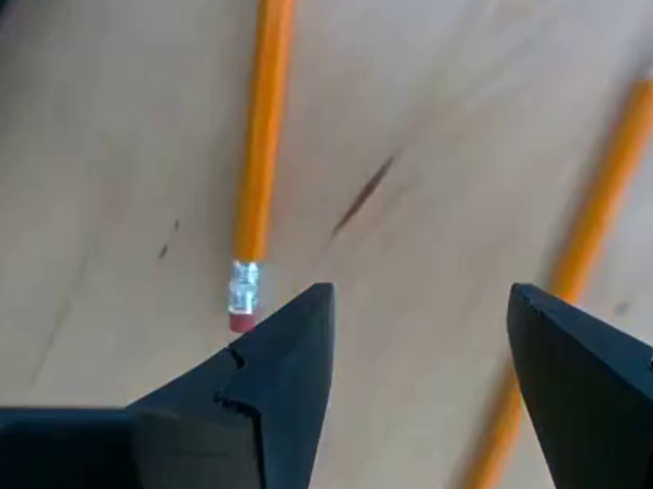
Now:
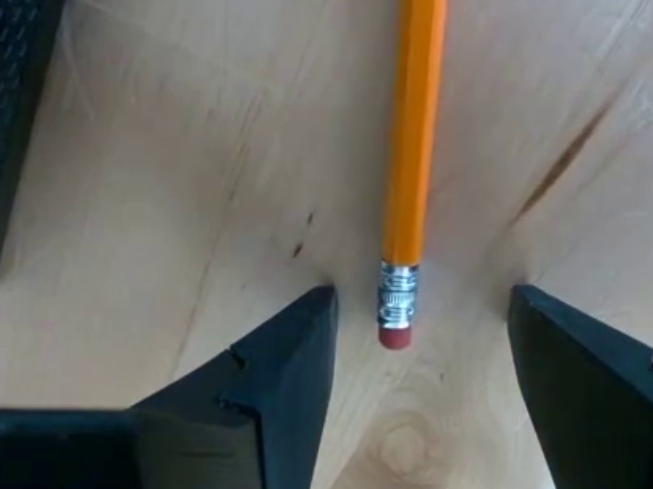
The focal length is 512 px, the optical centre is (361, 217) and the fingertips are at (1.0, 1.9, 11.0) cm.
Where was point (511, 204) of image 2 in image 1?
[329, 220]
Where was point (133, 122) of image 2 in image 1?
[29, 141]
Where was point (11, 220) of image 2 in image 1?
out of view
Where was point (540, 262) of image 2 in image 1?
[350, 265]
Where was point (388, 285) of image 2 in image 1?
[238, 277]
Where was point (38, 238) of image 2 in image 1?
out of view
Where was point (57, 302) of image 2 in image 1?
out of view
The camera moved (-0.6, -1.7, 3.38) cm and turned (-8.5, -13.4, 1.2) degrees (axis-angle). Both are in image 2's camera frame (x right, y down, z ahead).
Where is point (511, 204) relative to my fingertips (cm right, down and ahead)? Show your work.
Match in image 1: (329, 220)
Lens distortion: small
Corrected for the turn = (329, 220) rotated by (8.5, 13.4, -1.2) degrees = (449, 142)
Disparity in x = 449 - 511 = -62 px
Pixels from centre = 449 - 361 = 88 px
Depth = (focal length * move right - pixels from centre * move ahead) / disparity = (512 * (-0.6) - 88 * 3.38) / (-62) = (-307.2 - 297.44) / (-62) = -604.64 / (-62) = 9.8 cm
Right of the camera = (x - centre x) * depth / focal length = (511 - 361) * 9.8 / 512 = 2.9 cm
Down from the camera = (y - centre y) * depth / focal length = (204 - 217) * 9.8 / 512 = -0.2 cm
Offset = (right, down, depth) - fingertips = (2.9, -0.2, 9.8) - (1.0, 1.9, 11.0) = (1.9, -2.1, -1.2) cm
Would the fingertips close on that exact spot? no
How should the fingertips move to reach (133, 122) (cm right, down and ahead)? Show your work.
Match in image 1: (29, 141)
Lens distortion: small
Corrected for the turn = (29, 141) rotated by (8.5, 13.4, -1.2) degrees = (170, 79)
Disparity in y = 79 - 122 = -43 px
Pixels from centre = 79 - 217 = -138 px
Depth = (focal length * move down - pixels from centre * move ahead) / disparity = (512 * (-1.7) - (-138) * 3.38) / (-43) = (-870.4 - (-466.44)) / (-43) = -403.96 / (-43) = 9.4 cm
Right of the camera = (x - centre x) * depth / focal length = (133 - 361) * 9.4 / 512 = -4.2 cm
Down from the camera = (y - centre y) * depth / focal length = (122 - 217) * 9.4 / 512 = -1.7 cm
Offset = (right, down, depth) - fingertips = (-4.2, -1.7, 9.4) - (1.0, 1.9, 11.0) = (-5.2, -3.6, -1.6) cm
Would the fingertips close on that exact spot? no
